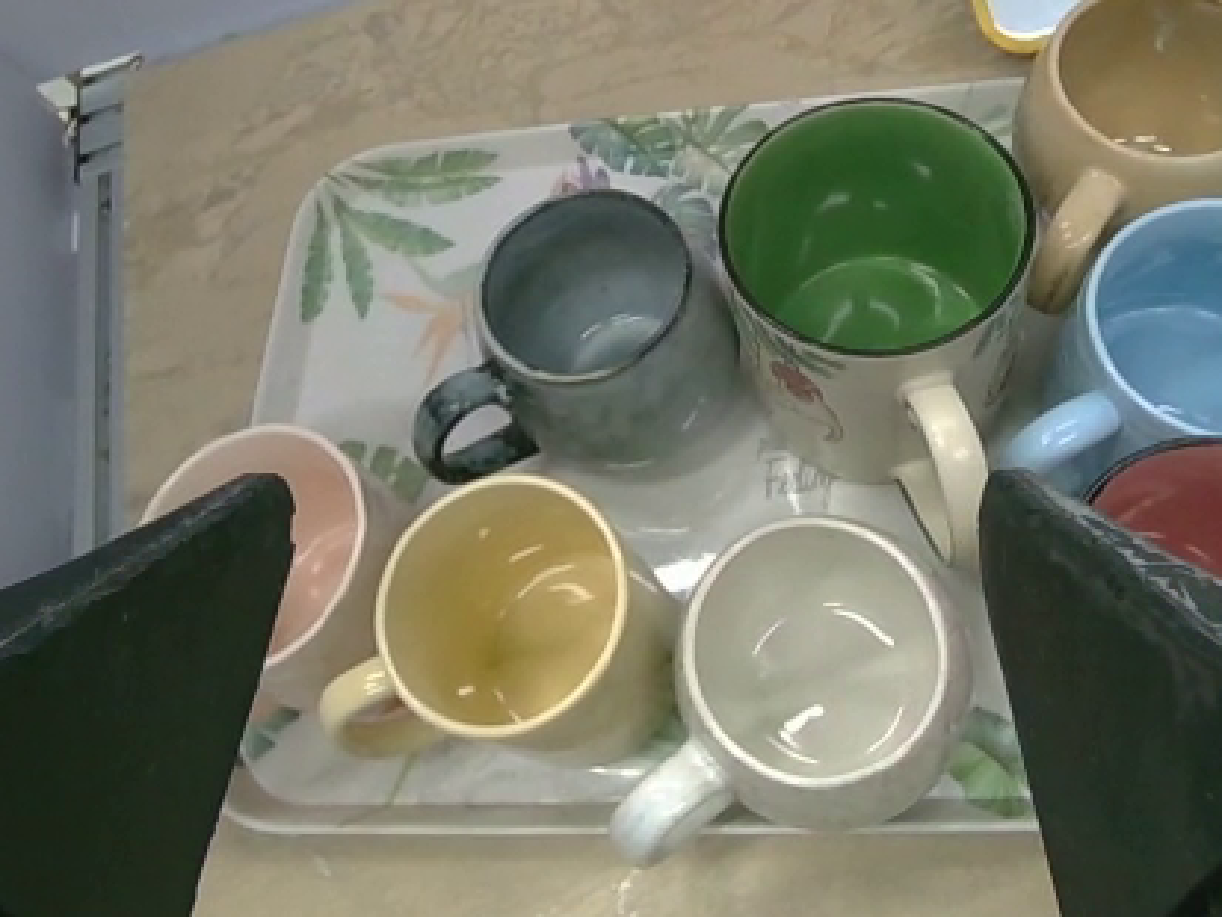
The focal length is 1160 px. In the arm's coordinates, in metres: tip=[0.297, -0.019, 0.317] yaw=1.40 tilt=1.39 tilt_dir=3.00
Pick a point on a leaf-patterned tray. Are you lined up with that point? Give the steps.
Leaf-patterned tray: at (395, 229)
Going straight down, the gripper lands at: (797, 780)
Offset right in the image ≈ -0.187 m
Offset up in the image ≈ 0.268 m
Image right, in the arm's axes = (cos(yaw), sin(yaw)) = (cos(1.40), sin(1.40)) = (0.170, 0.985)
Image up, in the arm's axes = (-sin(yaw), cos(yaw)) = (-0.985, 0.170)
Move = offset right · image right + offset up · image up = -0.187 · (0.170, 0.985) + 0.268 · (-0.985, 0.170) = (-0.296, -0.139) m
Target = tip + move = (0.297, -0.019) + (-0.296, -0.139) = (0.001, -0.158) m
Distance to move = √((-0.296)² + (-0.139)²) = 0.327 m
Lined up (within 0.02 m)? 0.327 ≥ 0.02, so no
